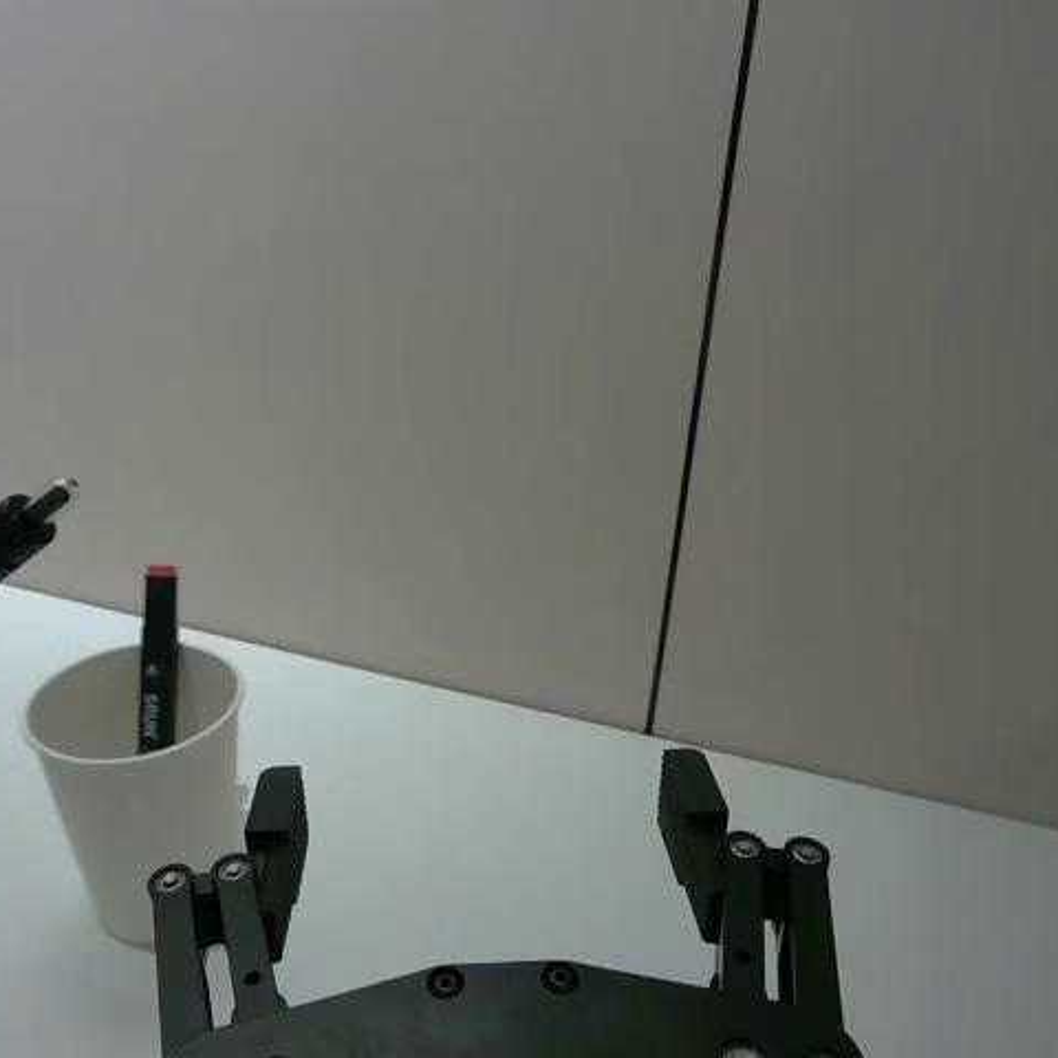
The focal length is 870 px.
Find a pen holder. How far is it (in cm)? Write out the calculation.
Location: (137, 814)
Opposite edges: (64, 824), (234, 756)
Span in pixels = sqrt((234 - 64)^2 + (824 - 756)^2) = 183 px
Real span: about 7.7 cm
Distance from the camera = focal length * real span / span in pixels = 870 * 7.7 / 183 = 36.6 cm
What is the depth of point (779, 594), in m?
0.476
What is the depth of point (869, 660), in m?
0.477
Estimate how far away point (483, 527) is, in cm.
52.0
